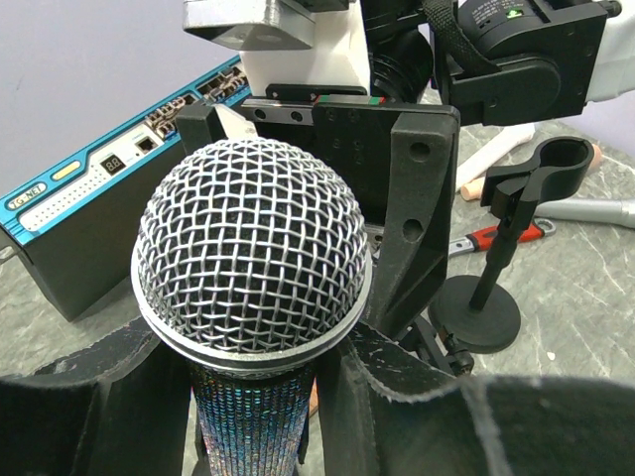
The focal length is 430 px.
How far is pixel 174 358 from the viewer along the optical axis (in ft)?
0.312

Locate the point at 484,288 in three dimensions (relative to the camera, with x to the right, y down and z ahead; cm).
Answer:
(19.3, 5.9, 51.8)

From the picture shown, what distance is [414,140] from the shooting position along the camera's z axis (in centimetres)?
15.8

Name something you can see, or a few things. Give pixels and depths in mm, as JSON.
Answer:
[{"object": "empty stand", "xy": [493, 268], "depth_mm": 485}, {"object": "grey mic", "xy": [602, 210], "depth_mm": 651}]

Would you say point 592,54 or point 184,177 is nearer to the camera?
point 184,177

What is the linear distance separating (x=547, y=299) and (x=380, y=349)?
1.873 feet

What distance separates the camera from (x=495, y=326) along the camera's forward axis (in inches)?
21.36

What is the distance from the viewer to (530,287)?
0.597m

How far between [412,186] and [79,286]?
434 millimetres

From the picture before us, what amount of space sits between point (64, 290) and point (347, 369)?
45.6 centimetres

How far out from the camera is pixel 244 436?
121mm

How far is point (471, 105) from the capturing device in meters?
0.238

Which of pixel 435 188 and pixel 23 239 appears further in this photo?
pixel 23 239

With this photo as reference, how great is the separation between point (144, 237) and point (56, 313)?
589 mm

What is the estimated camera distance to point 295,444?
141 mm

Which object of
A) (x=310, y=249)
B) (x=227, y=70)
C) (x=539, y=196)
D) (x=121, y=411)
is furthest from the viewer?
(x=227, y=70)

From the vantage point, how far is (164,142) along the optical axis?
38.2 cm

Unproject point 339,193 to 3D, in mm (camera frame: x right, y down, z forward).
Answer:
(5, -10, 94)
